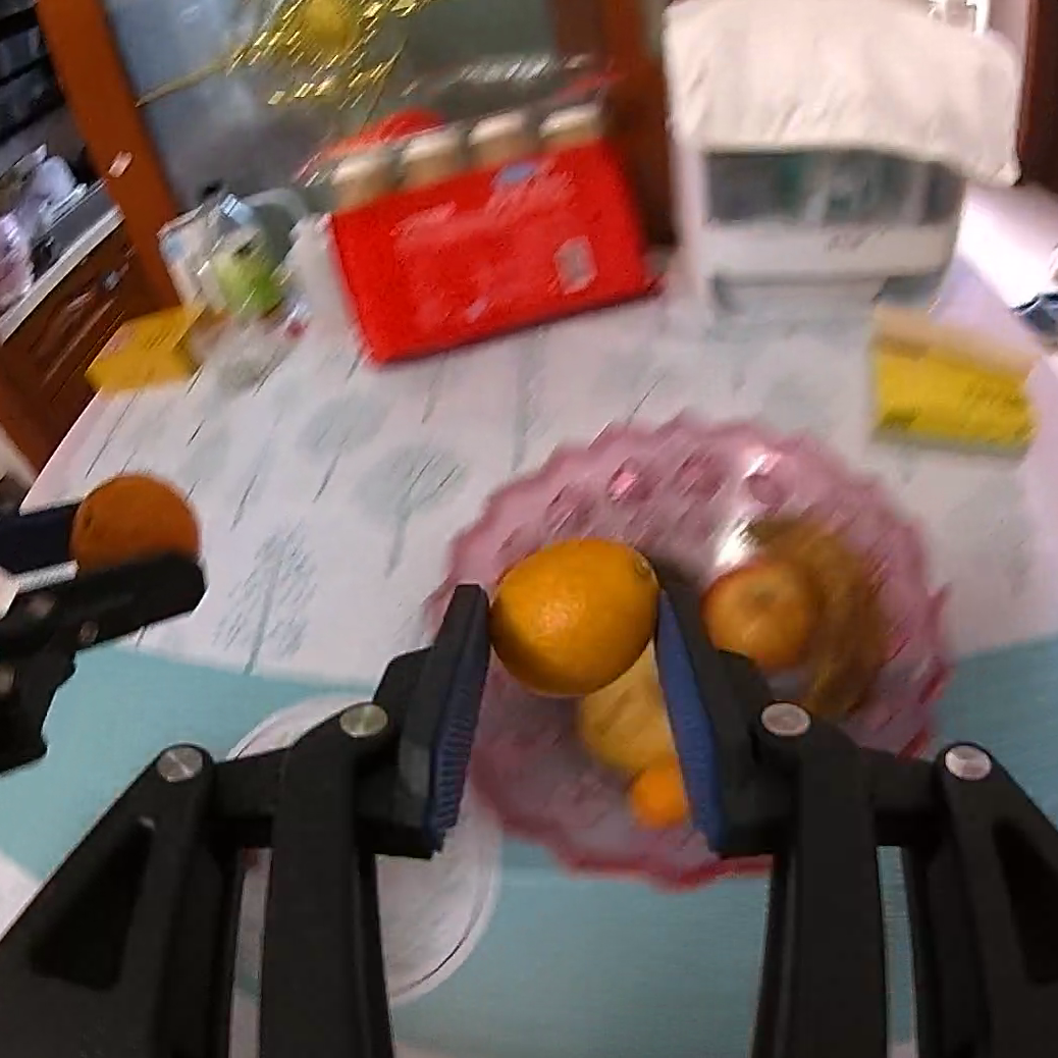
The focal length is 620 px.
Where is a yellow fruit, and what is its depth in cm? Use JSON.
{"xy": [571, 618], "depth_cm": 10.5}
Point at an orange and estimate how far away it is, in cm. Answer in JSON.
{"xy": [129, 517], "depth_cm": 13.1}
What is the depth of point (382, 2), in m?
0.53
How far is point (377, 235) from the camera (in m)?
0.53
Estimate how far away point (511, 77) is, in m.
0.60
